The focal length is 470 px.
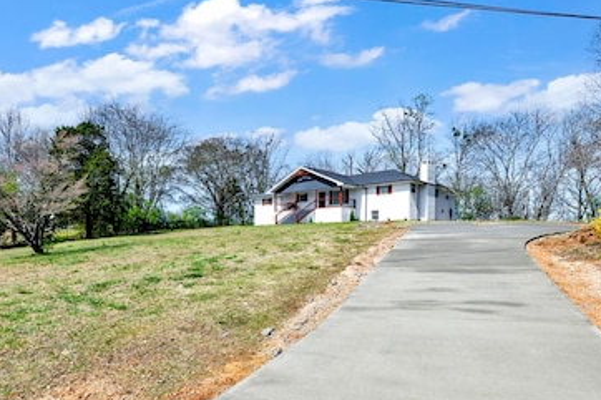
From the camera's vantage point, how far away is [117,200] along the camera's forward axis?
3421 centimetres

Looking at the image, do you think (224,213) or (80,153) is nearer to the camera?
(80,153)

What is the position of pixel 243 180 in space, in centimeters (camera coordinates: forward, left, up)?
(4325, 513, 163)

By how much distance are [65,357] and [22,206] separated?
1363 centimetres

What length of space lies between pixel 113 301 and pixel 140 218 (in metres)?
28.4

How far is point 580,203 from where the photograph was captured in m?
39.2

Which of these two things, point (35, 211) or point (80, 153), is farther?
point (80, 153)

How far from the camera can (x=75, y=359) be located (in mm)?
4506

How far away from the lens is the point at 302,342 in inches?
180

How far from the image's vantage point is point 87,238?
106 ft

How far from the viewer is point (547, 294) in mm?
6188

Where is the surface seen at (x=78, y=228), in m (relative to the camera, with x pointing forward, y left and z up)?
(34.53, 16.00, -2.19)

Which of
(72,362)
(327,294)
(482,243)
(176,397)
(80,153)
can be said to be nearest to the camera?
(176,397)

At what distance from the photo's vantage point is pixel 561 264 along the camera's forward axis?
29.8 ft

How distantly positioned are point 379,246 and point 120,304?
796 centimetres

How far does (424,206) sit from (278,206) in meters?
11.4

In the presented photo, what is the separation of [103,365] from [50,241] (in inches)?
695

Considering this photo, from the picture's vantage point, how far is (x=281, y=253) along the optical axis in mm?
12504

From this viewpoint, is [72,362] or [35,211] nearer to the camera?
[72,362]

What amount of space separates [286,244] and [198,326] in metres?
9.09

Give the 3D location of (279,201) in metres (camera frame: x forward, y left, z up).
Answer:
(37.55, 1.58, -0.28)

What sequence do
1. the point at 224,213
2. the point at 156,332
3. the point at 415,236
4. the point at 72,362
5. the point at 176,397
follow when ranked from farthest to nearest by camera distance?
the point at 224,213
the point at 415,236
the point at 156,332
the point at 72,362
the point at 176,397

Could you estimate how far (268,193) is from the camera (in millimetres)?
37454
